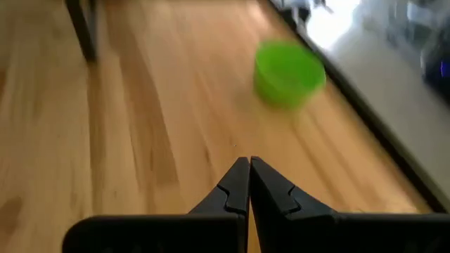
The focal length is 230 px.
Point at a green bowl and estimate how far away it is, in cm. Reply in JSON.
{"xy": [288, 72], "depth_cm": 41.4}
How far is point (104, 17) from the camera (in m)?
0.40
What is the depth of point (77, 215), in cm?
21.5
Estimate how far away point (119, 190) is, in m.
0.24
